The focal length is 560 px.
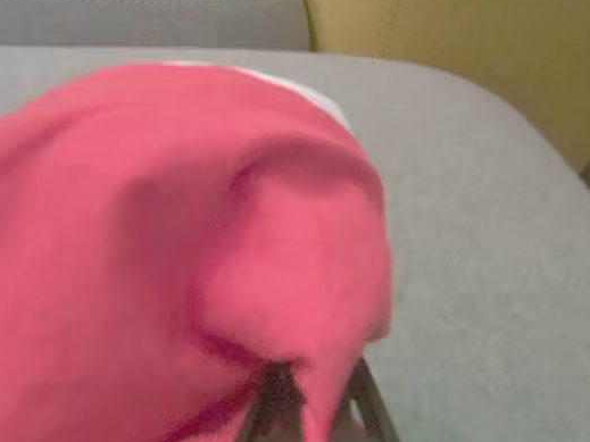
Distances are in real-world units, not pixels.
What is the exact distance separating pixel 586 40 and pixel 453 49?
115 millimetres

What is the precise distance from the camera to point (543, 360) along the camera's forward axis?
0.223 metres

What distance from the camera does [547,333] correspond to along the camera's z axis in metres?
0.234

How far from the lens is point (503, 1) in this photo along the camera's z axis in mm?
429

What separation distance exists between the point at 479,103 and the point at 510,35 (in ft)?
0.324

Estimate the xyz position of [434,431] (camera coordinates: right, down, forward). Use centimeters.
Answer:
(5.0, 7.5, 19.0)

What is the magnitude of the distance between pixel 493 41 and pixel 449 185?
0.207 m

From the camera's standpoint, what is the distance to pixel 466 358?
216 mm

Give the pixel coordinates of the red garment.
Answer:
(35, 320)

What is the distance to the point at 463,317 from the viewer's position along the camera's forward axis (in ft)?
0.759

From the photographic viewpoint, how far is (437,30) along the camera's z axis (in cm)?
44.1

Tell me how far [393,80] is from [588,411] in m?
0.243

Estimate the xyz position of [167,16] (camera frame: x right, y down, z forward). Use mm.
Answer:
(-94, -149, 448)

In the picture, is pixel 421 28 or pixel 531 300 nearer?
pixel 531 300

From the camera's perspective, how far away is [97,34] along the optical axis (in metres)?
0.434

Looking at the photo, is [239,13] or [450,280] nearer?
[450,280]

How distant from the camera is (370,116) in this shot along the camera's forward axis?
332mm

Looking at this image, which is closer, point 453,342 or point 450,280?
point 453,342
